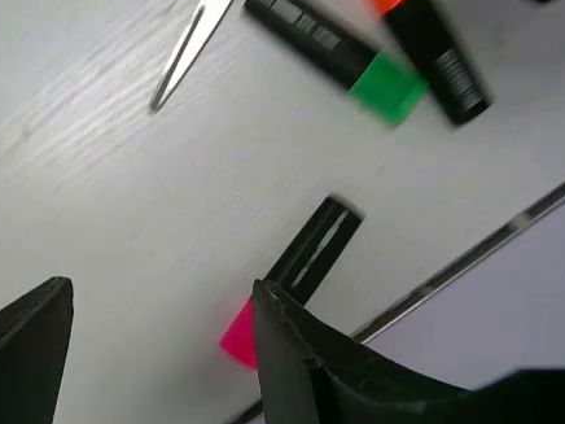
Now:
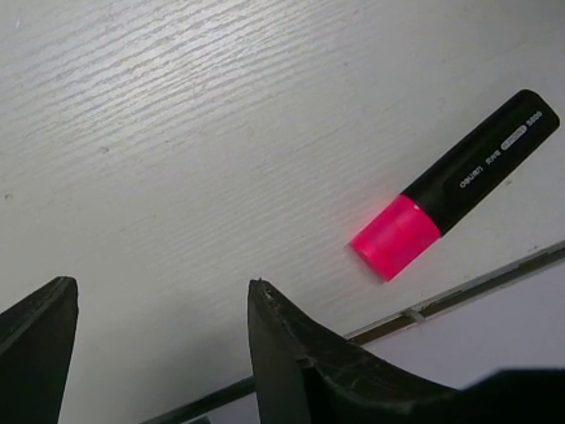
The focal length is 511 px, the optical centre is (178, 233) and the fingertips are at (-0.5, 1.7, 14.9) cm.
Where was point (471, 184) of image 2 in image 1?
[300, 283]
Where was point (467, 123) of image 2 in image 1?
[294, 225]
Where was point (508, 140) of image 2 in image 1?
[325, 239]
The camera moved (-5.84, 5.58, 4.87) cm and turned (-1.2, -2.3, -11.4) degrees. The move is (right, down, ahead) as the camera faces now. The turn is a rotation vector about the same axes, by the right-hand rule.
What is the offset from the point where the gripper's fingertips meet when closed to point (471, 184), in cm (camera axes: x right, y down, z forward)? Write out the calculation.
Same point in image 1: (300, 283)
Lens distortion: small
Without the rotation = (300, 283) rotated by (1.2, 2.3, 11.4) degrees = (310, 298)
Disparity in x = 310 − 471 = -161 px
Pixels from centre = 310 − 178 = 132 px
Depth = (focal length × move right − pixels from centre × move ahead) ÷ disparity = (511 × (-5.84) − 132 × 4.87) ÷ (-161) = (-2984.24 − 642.84) ÷ (-161) = -3627.08 ÷ (-161) = 22.5 cm
Right of the camera ≈ 13.1 cm
Down from the camera ≈ -2.2 cm
Offset = (right, down, depth) − fingertips = (13.1, -2.2, 22.5) − (-0.5, 1.7, 14.9) = (13.6, -3.9, 7.6) cm
Would the fingertips close on that exact spot? no
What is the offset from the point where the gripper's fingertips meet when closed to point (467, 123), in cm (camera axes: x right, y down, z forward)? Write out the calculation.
Same point in image 1: (294, 225)
Lens distortion: small
Without the rotation = (294, 225) rotated by (1.2, 2.3, 11.4) degrees = (316, 240)
Disparity in x = 316 − 467 = -151 px
Pixels from centre = 316 − 178 = 138 px
Depth = (focal length × move right − pixels from centre × move ahead) ÷ disparity = (511 × (-5.84) − 138 × 4.87) ÷ (-151) = (-2984.24 − 672.06) ÷ (-151) = -3656.3 ÷ (-151) = 24.2 cm
Right of the camera ≈ 13.9 cm
Down from the camera ≈ -5.3 cm
Offset = (right, down, depth) − fingertips = (13.9, -5.3, 24.2) − (-0.5, 1.7, 14.9) = (14.4, -7.0, 9.3) cm
Would the fingertips close on that exact spot? no
